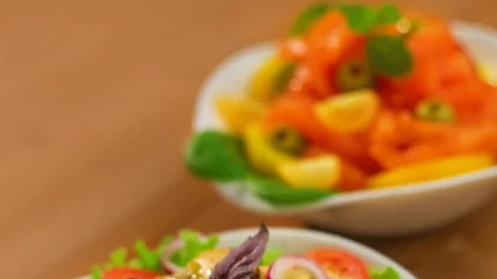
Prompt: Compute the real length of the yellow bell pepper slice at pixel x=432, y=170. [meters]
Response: 0.057m

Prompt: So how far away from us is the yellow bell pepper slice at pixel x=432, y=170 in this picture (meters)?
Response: 0.636m

